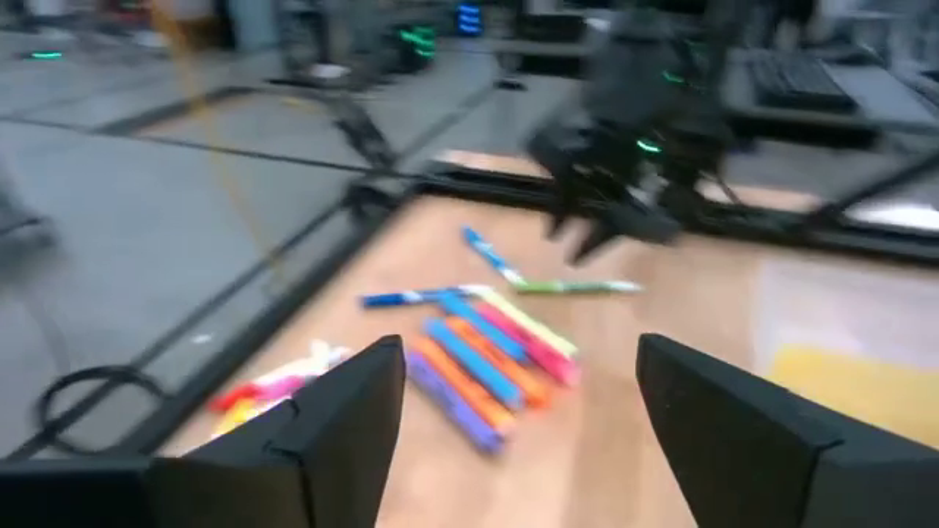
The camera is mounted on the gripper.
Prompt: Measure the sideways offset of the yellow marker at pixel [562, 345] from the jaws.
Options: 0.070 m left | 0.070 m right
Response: 0.070 m right

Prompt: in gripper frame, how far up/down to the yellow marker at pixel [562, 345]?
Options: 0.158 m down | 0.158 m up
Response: 0.158 m down

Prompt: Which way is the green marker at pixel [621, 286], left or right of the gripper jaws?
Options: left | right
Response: right

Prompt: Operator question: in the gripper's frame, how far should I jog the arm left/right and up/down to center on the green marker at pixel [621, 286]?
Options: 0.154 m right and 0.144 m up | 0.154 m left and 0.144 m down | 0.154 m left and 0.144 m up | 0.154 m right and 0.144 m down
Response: 0.154 m right and 0.144 m down

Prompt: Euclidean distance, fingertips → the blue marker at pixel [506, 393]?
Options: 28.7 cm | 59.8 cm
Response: 28.7 cm

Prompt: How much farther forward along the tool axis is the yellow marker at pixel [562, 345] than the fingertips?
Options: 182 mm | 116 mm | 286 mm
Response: 286 mm

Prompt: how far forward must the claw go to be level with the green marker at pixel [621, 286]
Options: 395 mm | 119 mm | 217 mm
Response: 395 mm

